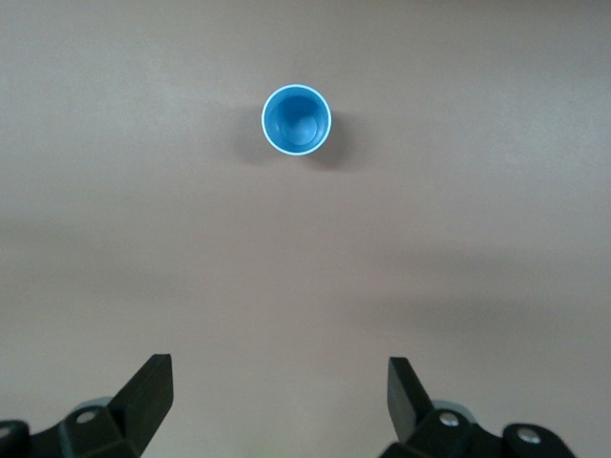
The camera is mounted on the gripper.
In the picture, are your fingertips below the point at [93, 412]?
No.
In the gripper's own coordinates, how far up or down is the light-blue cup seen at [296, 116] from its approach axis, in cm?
The gripper's vertical error to the light-blue cup seen at [296, 116], expressed in its own frame, is 17.6 cm up.
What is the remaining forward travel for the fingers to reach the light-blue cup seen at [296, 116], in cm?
The light-blue cup seen at [296, 116] is 37.4 cm ahead.
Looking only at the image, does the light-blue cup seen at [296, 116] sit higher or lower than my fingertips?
In the image, the light-blue cup seen at [296, 116] appears higher than the fingertips.
